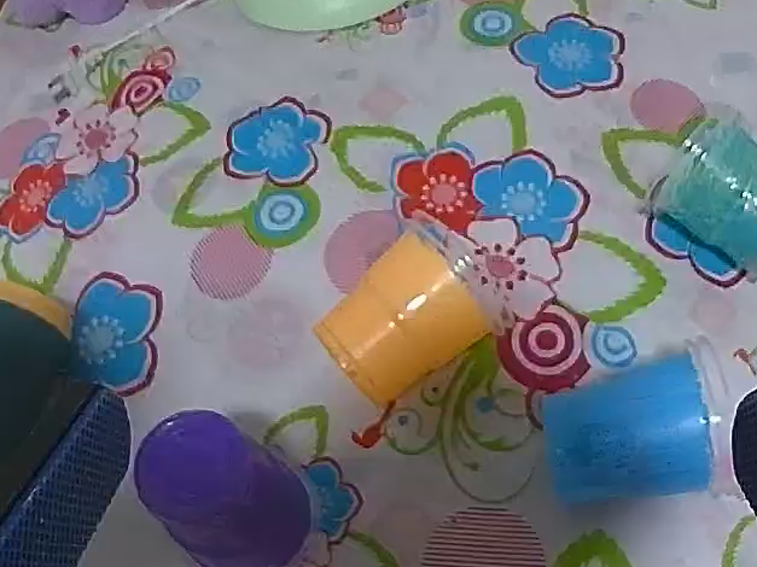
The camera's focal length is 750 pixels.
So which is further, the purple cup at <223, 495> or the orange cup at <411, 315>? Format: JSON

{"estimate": "orange cup"}

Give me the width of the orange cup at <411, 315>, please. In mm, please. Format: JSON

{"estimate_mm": 79}

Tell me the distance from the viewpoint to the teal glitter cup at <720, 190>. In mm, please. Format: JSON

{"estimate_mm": 383}

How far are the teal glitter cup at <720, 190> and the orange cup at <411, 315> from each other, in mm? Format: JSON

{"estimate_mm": 180}

